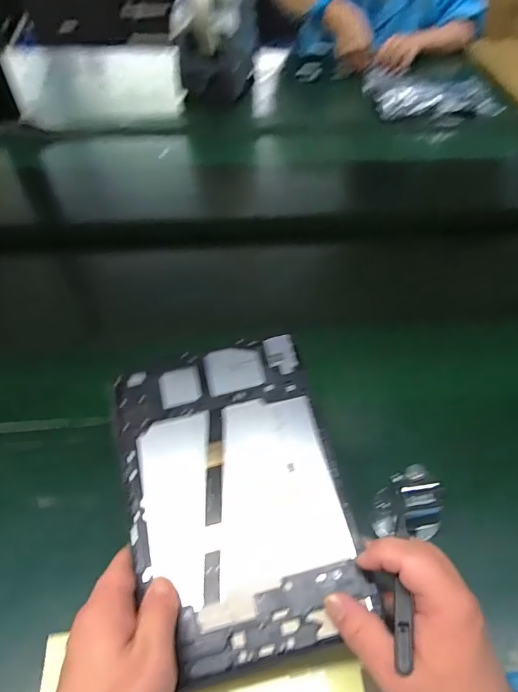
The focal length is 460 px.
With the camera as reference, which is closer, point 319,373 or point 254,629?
point 254,629

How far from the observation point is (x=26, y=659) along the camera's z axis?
1.005ft

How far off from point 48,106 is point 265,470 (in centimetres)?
91.6

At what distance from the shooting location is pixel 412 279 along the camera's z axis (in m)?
0.971

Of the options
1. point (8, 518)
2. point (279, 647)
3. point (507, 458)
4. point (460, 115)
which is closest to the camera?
point (279, 647)

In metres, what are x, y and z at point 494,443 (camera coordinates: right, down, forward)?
(0.467, 0.200, 0.857)

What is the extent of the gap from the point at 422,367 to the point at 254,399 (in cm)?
68.9

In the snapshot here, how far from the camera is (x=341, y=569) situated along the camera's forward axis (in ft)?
0.893

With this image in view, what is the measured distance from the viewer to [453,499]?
2.934 feet

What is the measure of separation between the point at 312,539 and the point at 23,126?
899mm

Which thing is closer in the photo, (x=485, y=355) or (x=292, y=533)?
(x=292, y=533)

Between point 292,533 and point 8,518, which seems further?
point 8,518

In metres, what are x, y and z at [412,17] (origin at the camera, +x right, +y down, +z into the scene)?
(0.346, -0.677, 1.181)

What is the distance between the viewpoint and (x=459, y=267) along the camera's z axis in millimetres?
920

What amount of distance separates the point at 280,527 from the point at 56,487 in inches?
8.44

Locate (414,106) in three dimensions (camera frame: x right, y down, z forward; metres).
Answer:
(0.285, -0.400, 0.925)

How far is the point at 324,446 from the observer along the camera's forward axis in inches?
13.22

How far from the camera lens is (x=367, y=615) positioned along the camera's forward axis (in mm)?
243

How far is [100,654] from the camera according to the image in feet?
0.731

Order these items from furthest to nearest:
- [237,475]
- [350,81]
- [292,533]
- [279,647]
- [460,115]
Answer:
[350,81] → [460,115] → [237,475] → [292,533] → [279,647]

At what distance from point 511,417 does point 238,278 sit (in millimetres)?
609

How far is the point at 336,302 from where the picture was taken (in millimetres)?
1031

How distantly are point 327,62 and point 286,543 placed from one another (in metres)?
1.045
